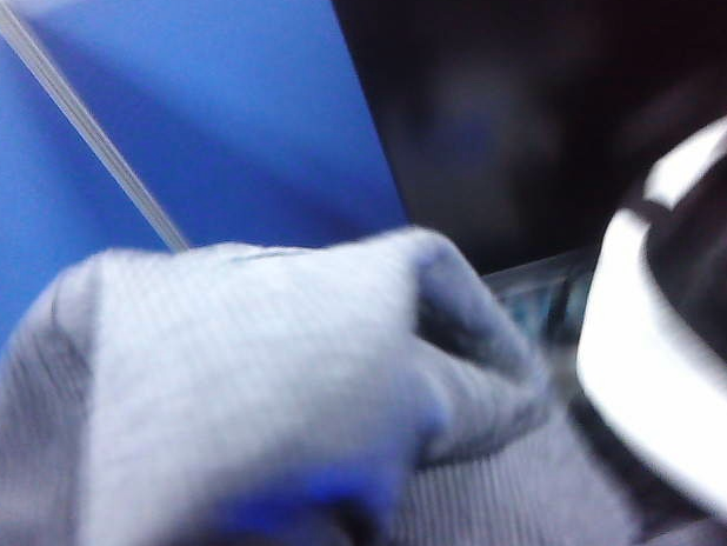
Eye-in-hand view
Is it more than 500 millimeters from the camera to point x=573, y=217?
nope
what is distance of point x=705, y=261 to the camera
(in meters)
Maybe 0.297 meters.
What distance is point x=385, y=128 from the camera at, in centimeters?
Its depth is about 33.9 centimeters.
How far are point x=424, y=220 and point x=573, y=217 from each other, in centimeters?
It comes to 10.9 centimeters.
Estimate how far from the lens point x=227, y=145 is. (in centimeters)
Maybe 48.3 centimeters.
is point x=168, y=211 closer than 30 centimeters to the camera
nope
